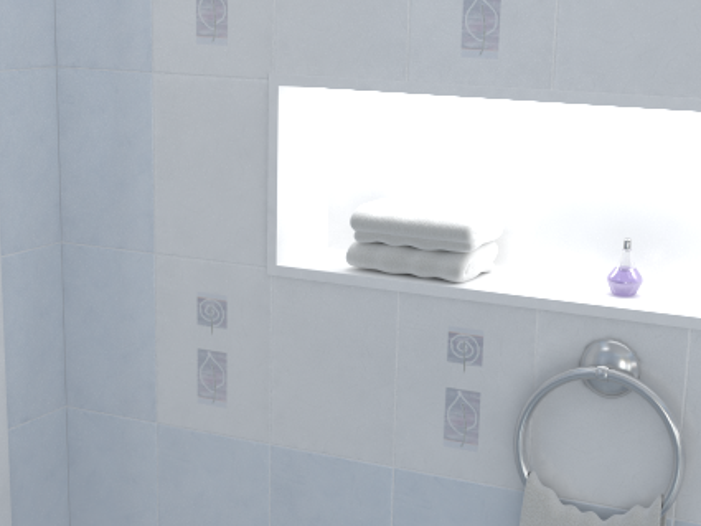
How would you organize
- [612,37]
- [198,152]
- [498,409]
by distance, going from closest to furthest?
1. [612,37]
2. [498,409]
3. [198,152]

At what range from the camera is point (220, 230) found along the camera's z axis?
8.78 ft

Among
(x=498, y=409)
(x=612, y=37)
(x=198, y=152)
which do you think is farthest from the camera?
(x=198, y=152)

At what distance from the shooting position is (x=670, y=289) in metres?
2.50

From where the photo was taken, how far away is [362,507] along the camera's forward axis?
264 centimetres

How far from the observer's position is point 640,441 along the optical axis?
238 centimetres

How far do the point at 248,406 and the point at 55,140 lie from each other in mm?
625

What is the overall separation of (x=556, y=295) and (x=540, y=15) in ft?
1.49

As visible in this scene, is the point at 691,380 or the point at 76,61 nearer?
the point at 691,380

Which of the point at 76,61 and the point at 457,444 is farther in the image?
the point at 76,61

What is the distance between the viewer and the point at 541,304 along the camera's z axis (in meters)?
2.41

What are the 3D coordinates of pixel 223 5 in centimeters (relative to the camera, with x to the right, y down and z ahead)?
(-22, -45, 260)

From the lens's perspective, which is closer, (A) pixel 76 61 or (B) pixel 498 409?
(B) pixel 498 409

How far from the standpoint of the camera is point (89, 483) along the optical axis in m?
2.91

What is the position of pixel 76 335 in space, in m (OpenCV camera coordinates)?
(-0.54, 0.14, 2.87)

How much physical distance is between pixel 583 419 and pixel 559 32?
63 centimetres

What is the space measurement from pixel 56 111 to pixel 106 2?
0.23 meters

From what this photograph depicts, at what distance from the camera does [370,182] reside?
8.99 ft

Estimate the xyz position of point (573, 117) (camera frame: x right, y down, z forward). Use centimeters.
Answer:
(38, -25, 255)

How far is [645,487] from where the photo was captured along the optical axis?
239 centimetres

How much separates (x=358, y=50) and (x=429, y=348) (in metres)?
0.52

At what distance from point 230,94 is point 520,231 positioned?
0.57 meters

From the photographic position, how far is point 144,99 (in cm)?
270
